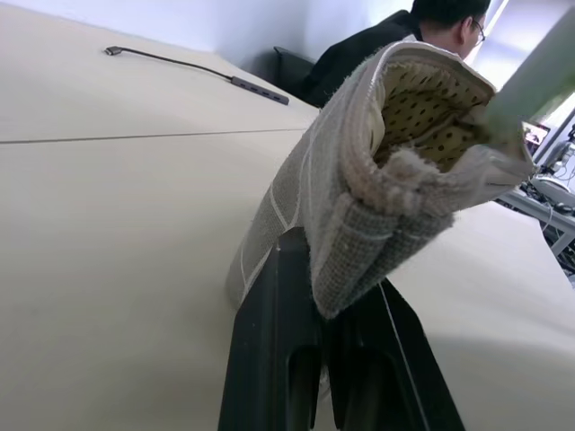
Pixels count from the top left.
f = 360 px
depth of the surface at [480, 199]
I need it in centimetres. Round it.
6 centimetres
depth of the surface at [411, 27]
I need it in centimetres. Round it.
100 centimetres
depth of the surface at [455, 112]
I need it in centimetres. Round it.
9 centimetres
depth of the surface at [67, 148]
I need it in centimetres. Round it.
24 centimetres
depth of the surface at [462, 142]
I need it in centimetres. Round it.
9 centimetres
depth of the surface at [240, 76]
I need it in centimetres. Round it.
77 centimetres
